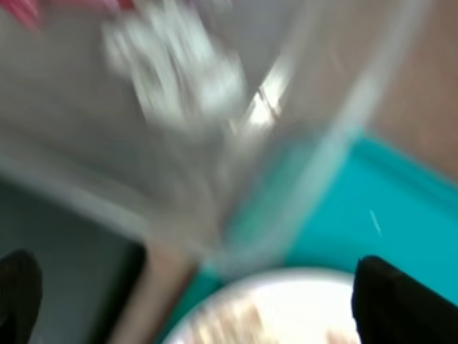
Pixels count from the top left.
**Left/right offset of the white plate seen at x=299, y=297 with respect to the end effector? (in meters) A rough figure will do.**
From here, 0.06 meters right.

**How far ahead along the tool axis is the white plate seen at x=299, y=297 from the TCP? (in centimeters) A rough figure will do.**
About 12 centimeters along the axis.

